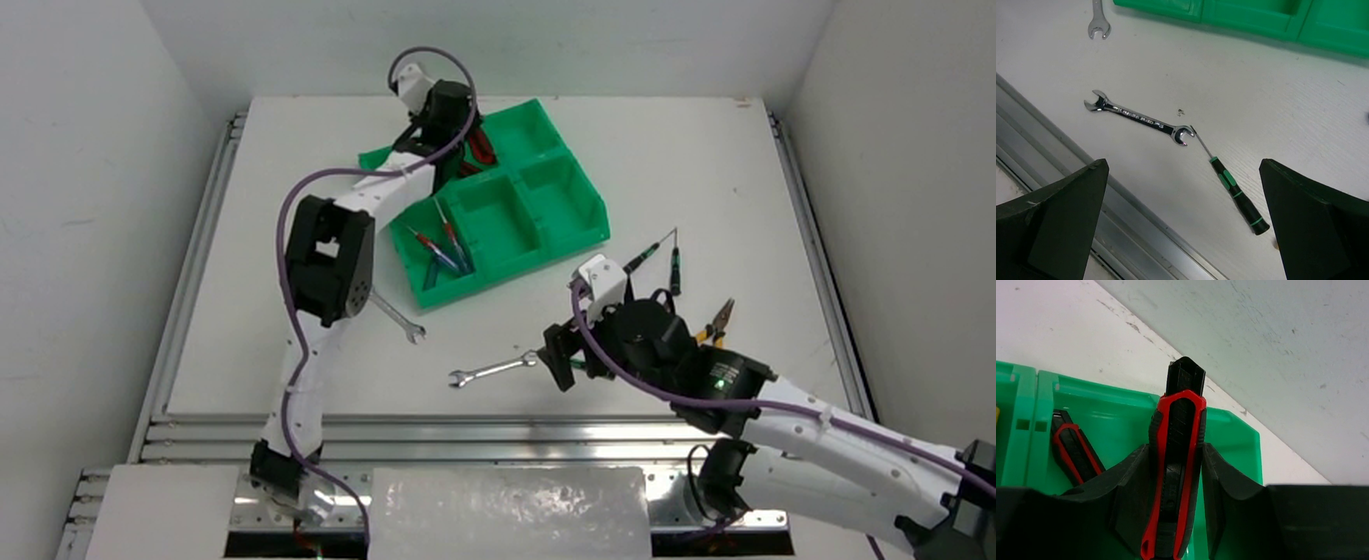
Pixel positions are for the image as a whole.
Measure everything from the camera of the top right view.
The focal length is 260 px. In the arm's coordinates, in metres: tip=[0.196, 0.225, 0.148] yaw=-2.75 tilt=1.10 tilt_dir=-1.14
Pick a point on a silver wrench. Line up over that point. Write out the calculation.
Silver wrench: pixel (1137, 118)
Going straight down, the gripper lands at: (1194, 179)
Error right in the image ≈ -0.070 m
Error up in the image ≈ 0.076 m
Image right, in the arm's axes = (cos(yaw), sin(yaw)) = (cos(-2.75), sin(-2.75)) = (-0.924, -0.382)
Image up, in the arm's axes = (-sin(yaw), cos(yaw)) = (0.382, -0.924)
Move = error right · image right + error up · image up = -0.070 · (-0.924, -0.382) + 0.076 · (0.382, -0.924) = (0.094, -0.043) m
Goal = tip + move = (0.196, 0.225) + (0.094, -0.043) = (0.290, 0.182) m
Distance to move = √(0.094² + (-0.043)²) = 0.103 m
Already lined up (within 0.02 m)? 0.103 ≥ 0.02, so no
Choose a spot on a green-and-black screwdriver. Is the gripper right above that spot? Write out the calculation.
Green-and-black screwdriver: pixel (1236, 194)
Going straight down, the gripper lands at: (1194, 179)
Error right in the image ≈ 0.048 m
Error up in the image ≈ -0.018 m
Image right, in the arm's axes = (cos(yaw), sin(yaw)) = (cos(-2.75), sin(-2.75)) = (-0.924, -0.382)
Image up, in the arm's axes = (-sin(yaw), cos(yaw)) = (0.382, -0.924)
Move = error right · image right + error up · image up = 0.048 · (-0.924, -0.382) + (-0.018) · (0.382, -0.924) = (-0.051, -0.002) m
Goal = tip + move = (0.196, 0.225) + (-0.051, -0.002) = (0.145, 0.223) m
Distance to move = √((-0.051)² + (-0.002)²) = 0.051 m
Lined up (within 0.02 m)? 0.051 ≥ 0.02, so no
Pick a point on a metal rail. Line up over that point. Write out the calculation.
Metal rail: pixel (1053, 136)
Going straight down, the gripper lands at: (1194, 179)
Error right in the image ≈ -0.182 m
Error up in the image ≈ 0.056 m
Image right, in the arm's axes = (cos(yaw), sin(yaw)) = (cos(-2.75), sin(-2.75)) = (-0.924, -0.382)
Image up, in the arm's axes = (-sin(yaw), cos(yaw)) = (0.382, -0.924)
Move = error right · image right + error up · image up = -0.182 · (-0.924, -0.382) + 0.056 · (0.382, -0.924) = (0.190, 0.018) m
Goal = tip + move = (0.196, 0.225) + (0.190, 0.018) = (0.386, 0.243) m
Distance to move = √(0.190² + 0.018²) = 0.191 m
Already lined up (within 0.02 m)? 0.191 ≥ 0.02, so no
